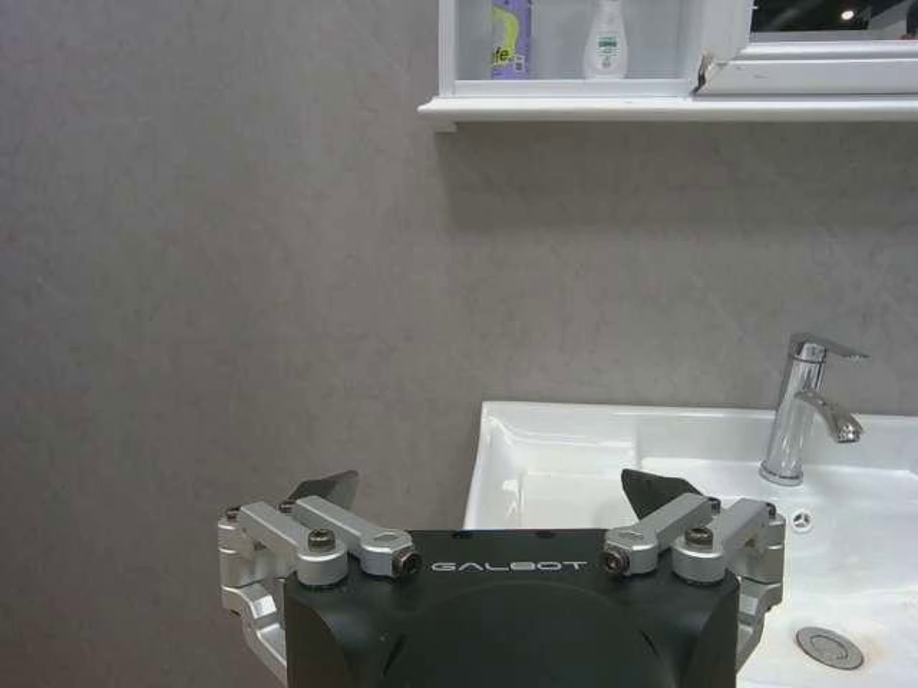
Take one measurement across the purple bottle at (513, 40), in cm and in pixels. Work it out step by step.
Physical size ≈ 4.1 cm
Endpoints: (492, 40), (530, 40)
Size in pixels = 530 - 492 = 38 px
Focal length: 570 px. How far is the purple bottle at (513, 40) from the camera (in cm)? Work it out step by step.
Depth = focal length * physical size / size in pixels = 570 * 4.1 / 38 = 61.5 cm
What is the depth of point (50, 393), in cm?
88.3
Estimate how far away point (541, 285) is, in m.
0.770
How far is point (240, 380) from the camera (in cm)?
84.9
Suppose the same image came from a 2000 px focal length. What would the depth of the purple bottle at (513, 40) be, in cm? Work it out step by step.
Depth = focal length * physical size / size in pixels = 2000 * 4.1 / 38 = 215.8 cm
